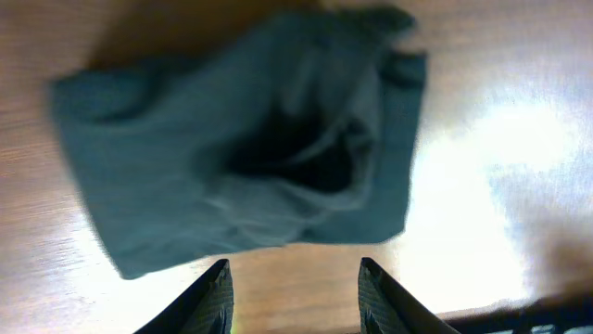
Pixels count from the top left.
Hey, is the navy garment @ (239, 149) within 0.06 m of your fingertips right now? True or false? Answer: False.
